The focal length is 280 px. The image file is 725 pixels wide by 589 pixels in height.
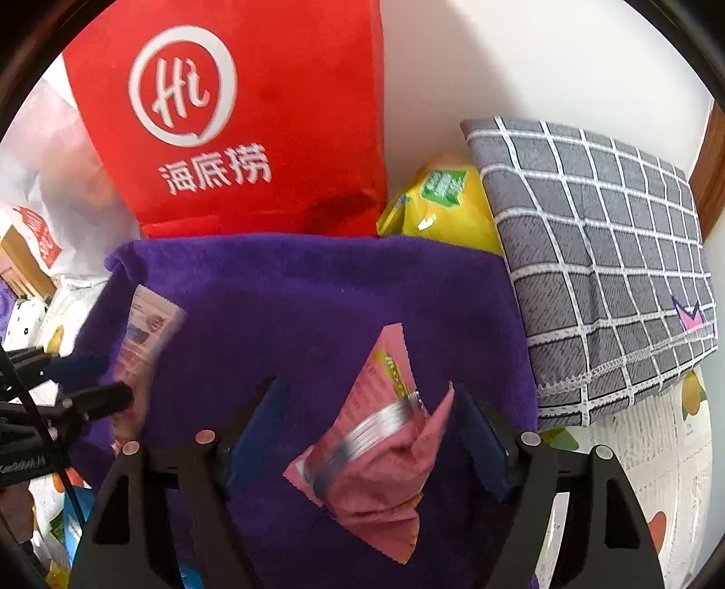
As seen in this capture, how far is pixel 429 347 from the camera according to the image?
16.0 cm

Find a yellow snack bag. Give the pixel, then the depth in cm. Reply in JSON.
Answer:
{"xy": [443, 204], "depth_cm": 17.6}

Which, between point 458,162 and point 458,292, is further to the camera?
point 458,162

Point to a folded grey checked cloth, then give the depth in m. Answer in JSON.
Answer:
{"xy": [589, 248], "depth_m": 0.148}

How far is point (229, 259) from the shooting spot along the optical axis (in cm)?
19.1

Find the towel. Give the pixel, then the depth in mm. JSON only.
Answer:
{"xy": [294, 294], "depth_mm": 189}

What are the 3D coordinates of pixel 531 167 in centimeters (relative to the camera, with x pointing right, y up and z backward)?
(12.1, 10.4, -16.2)

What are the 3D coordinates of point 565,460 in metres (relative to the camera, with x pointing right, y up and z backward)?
(0.061, -0.047, -0.061)

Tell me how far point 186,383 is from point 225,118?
0.17 metres

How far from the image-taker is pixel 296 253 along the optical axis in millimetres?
182

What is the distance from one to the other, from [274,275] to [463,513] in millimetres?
193

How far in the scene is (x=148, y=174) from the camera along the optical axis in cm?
14.3

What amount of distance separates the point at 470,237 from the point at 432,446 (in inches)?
5.31

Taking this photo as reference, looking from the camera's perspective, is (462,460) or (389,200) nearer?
(462,460)

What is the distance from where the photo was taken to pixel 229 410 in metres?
0.15

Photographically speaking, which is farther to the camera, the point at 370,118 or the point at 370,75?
the point at 370,118

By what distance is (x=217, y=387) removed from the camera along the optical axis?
154 millimetres

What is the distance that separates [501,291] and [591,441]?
4.83 inches

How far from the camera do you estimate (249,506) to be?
113 millimetres

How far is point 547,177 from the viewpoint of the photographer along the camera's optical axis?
0.16 metres

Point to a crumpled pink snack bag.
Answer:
(375,453)
